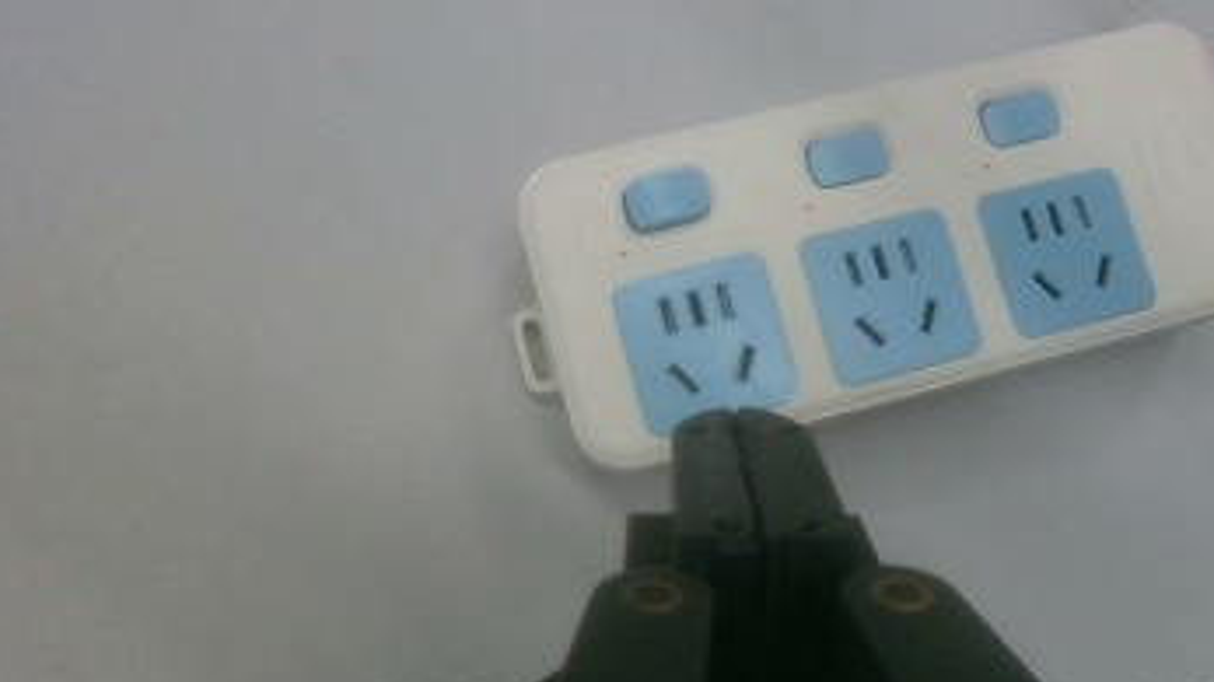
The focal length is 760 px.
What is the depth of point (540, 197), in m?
0.167
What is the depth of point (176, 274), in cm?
19.0
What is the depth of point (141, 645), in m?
0.179
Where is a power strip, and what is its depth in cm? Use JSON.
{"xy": [897, 246], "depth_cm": 16.9}
